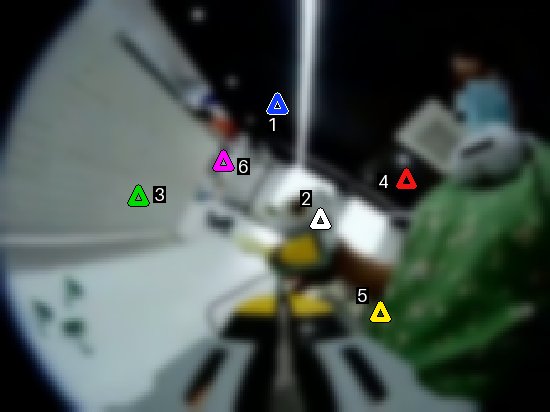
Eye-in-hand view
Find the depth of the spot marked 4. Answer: The spot marked 4 sits about 328 cm away.
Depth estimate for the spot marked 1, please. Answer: The spot marked 1 sits about 327 cm away.
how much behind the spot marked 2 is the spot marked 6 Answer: Something like 407 cm.
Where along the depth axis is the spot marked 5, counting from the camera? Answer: Looks like 18 cm.
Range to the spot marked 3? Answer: Looks like 36 cm.
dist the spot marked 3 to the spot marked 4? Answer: Around 437 cm.
